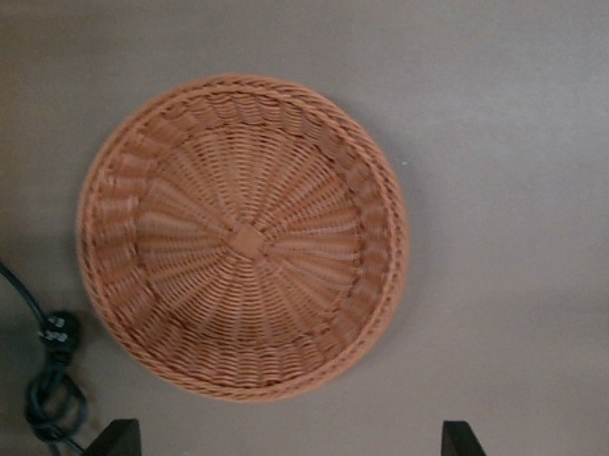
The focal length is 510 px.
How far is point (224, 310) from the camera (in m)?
0.506
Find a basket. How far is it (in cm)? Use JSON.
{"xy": [243, 228], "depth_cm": 48.8}
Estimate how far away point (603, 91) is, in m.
0.483
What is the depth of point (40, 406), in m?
0.521
